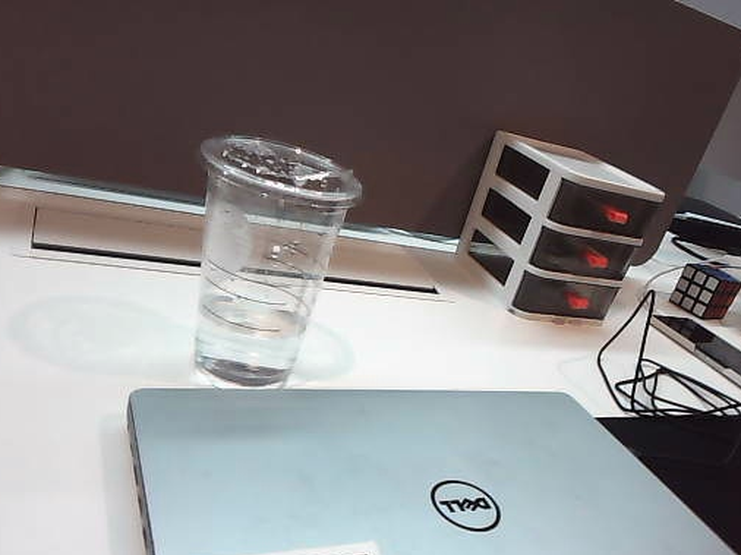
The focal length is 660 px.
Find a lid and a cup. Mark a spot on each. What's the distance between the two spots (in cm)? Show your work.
Lid: pixel (274, 167), depth ≈ 37.5 cm
Cup: pixel (280, 198), depth ≈ 36.2 cm
Difference across the image ≈ 2.1 cm
Depth difference = 37.5 − 36.2 = 1.3 cm
Total distance = √(difference across the image² + depth difference²) = √(2.1² + 1.3²) = 2.5 cm
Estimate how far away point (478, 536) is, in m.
0.341
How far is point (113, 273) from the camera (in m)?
0.524
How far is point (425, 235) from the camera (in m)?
0.847
